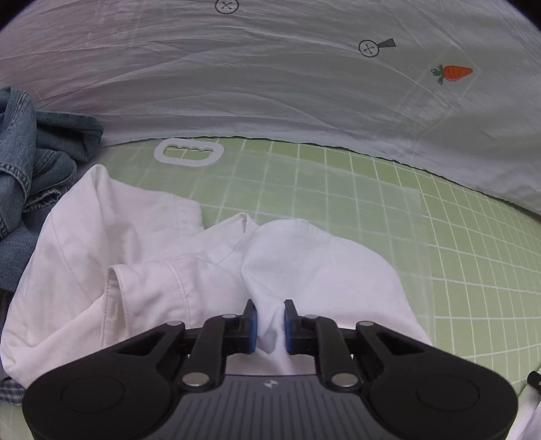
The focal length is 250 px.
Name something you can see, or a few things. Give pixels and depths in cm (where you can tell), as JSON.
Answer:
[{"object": "green grid mat", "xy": [338, 190], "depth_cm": 30.7}, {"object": "crumpled white shirt", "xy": [145, 257]}, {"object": "white plastic handle ring", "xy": [188, 154]}, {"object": "carrot-print sheet", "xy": [304, 74], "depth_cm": 28.4}]

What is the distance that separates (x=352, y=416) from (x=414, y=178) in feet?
1.29

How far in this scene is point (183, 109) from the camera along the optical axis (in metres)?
0.30

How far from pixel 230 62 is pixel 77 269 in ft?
0.96

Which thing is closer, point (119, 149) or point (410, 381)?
point (410, 381)

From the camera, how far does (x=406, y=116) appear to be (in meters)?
0.33

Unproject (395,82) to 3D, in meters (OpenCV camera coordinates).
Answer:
(0.167, -0.253, 0.285)

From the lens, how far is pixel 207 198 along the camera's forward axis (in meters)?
0.27

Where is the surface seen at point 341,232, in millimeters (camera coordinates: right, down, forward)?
(66, -27, 274)

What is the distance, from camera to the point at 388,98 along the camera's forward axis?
0.31m

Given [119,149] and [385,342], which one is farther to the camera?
[119,149]

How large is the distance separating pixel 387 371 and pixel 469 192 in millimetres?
465

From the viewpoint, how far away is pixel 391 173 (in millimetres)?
346

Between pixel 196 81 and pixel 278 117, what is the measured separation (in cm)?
12.7

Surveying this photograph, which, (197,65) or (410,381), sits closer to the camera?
(410,381)

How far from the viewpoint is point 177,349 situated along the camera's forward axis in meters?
0.08

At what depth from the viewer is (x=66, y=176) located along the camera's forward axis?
20.3cm

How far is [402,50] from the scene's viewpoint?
24.0 cm
